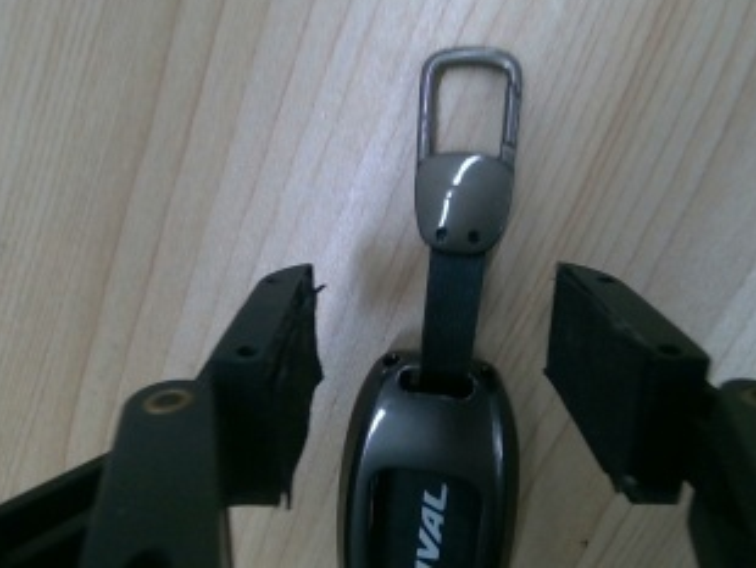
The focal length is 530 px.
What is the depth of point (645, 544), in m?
0.131
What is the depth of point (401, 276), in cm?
12.8
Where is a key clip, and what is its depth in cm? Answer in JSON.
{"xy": [464, 181], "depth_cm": 11.1}
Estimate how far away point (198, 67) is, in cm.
12.5
